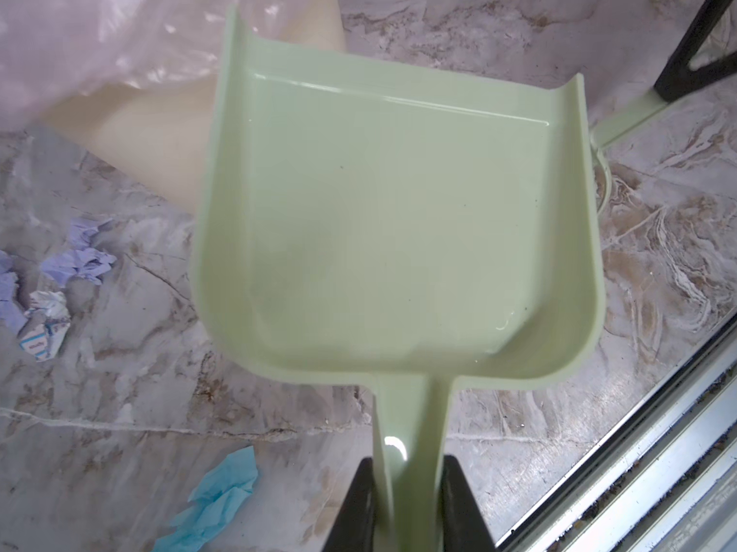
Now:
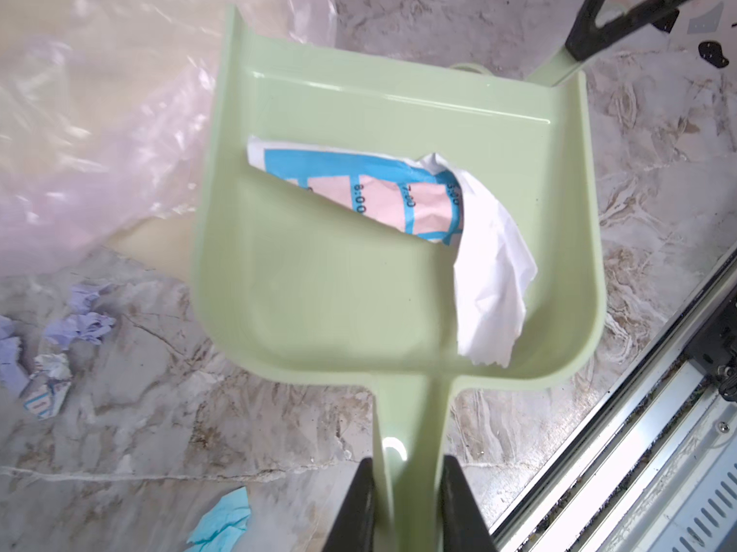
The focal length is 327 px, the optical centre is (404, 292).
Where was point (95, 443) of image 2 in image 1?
[94, 389]
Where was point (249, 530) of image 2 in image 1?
[256, 493]
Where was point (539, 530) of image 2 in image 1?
[586, 518]
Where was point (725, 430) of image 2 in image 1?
out of view
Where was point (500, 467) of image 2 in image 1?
[543, 443]
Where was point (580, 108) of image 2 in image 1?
moved
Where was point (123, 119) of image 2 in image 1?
out of view
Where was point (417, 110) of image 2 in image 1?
moved
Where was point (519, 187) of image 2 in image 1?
moved
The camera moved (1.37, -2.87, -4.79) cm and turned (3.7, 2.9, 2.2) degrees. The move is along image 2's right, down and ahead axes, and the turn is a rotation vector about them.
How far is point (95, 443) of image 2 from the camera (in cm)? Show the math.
In image 1: (94, 389)
Lens distortion: small, but non-square pixels can throw off triangulation
Depth ~ 33.7 cm
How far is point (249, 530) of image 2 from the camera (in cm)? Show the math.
In image 1: (256, 493)
Lens distortion: small, but non-square pixels can throw off triangulation
Depth ~ 31.1 cm
